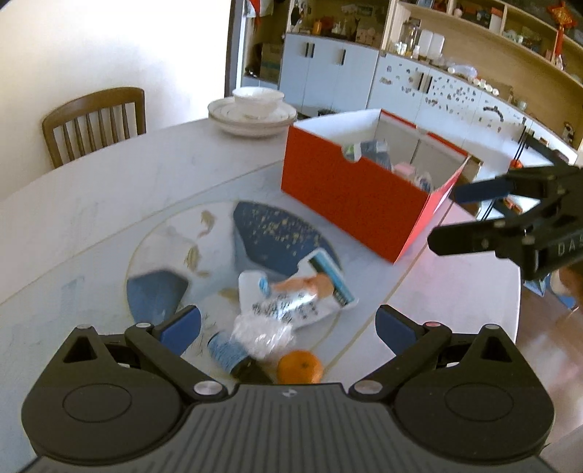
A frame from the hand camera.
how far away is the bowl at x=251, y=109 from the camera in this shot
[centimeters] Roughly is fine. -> about 53 centimeters
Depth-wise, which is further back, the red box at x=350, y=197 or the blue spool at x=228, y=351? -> the red box
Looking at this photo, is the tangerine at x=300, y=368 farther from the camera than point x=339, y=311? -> no
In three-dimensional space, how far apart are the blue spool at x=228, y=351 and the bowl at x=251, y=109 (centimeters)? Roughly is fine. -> about 49 centimeters
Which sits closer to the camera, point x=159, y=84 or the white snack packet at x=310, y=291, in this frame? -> the white snack packet at x=310, y=291
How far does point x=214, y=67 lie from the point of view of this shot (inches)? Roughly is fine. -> about 45 inches
